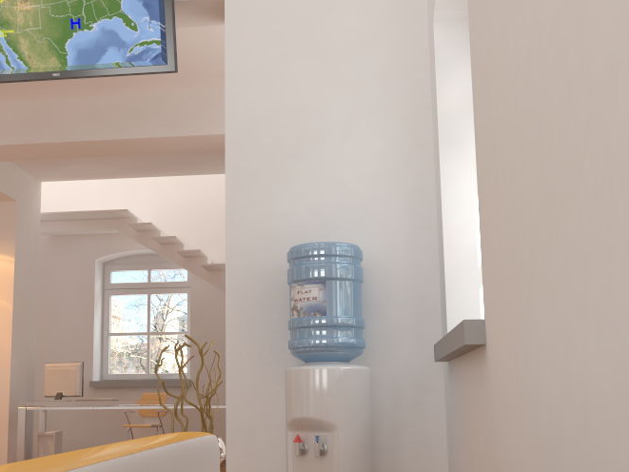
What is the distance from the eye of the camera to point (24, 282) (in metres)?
9.47

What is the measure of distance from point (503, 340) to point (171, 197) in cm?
923

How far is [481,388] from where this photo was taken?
9.41 ft

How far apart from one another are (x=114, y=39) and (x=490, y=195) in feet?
9.31

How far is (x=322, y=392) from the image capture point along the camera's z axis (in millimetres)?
3880

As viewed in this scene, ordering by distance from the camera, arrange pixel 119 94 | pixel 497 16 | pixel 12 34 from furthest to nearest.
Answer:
pixel 119 94 → pixel 12 34 → pixel 497 16

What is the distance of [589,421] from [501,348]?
94 cm

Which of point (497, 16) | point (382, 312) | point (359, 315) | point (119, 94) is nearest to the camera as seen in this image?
point (497, 16)

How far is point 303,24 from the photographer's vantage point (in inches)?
186

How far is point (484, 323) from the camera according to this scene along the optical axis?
2744mm

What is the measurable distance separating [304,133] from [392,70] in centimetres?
59

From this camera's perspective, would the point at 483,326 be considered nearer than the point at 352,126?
Yes

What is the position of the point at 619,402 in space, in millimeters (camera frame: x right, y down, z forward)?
(460, 251, 1302)

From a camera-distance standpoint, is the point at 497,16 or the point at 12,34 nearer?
the point at 497,16

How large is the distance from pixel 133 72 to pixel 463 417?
2601 millimetres

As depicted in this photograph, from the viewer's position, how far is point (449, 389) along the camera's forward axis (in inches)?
158

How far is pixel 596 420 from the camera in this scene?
4.72ft

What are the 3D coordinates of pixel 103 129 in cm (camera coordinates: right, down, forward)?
(-184, -93, 729)

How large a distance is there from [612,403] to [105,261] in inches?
418

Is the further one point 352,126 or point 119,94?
point 119,94

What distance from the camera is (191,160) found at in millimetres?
9386

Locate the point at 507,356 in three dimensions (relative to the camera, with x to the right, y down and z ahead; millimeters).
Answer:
(523, 328, 2325)

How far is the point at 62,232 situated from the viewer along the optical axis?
1065 cm
